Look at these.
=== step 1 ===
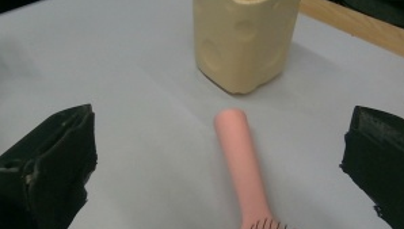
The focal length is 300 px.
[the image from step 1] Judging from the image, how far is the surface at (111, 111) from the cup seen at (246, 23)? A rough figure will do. Approx. 159 millimetres
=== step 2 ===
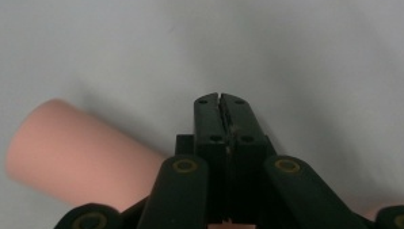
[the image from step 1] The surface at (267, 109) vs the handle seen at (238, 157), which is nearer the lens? The handle seen at (238, 157)
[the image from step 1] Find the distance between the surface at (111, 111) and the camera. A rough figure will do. Approx. 300 millimetres
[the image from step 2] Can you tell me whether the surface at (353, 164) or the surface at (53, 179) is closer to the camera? The surface at (53, 179)
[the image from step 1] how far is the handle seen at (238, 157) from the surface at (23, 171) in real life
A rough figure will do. Approx. 187 millimetres
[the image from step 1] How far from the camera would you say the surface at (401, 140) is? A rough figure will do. Approx. 72 millimetres
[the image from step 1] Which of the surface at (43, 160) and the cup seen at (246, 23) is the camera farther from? The cup seen at (246, 23)
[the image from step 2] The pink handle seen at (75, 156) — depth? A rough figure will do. Approx. 98 millimetres
